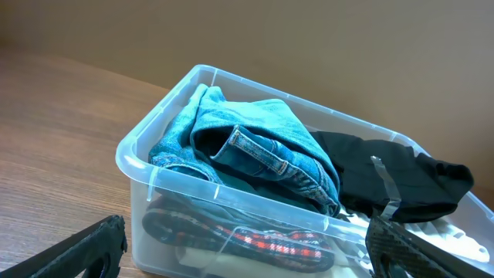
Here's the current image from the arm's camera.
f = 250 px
The distance separating the container at (136, 154) from the fingertips is 11.8 cm.
The horizontal offset in the image from the tool tip to the black garment at (401, 177) is 18.4 cm right.
Looking through the camera, the black garment at (401, 177) is about 29.9 cm away.
